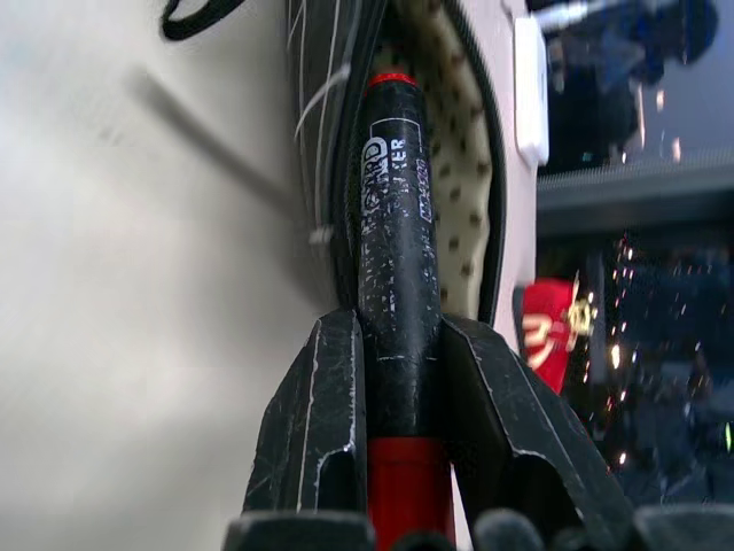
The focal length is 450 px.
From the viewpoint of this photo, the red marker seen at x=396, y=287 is 9.6 cm away.
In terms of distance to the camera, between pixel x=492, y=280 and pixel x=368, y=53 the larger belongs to pixel x=492, y=280.
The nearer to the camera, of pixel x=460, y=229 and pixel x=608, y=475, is pixel x=608, y=475.
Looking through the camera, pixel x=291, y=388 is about 7.0 cm away.
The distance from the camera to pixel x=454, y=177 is 14.6 cm.
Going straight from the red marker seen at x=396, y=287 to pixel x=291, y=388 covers 3.5 cm.
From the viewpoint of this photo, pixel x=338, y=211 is 11.8 cm away.
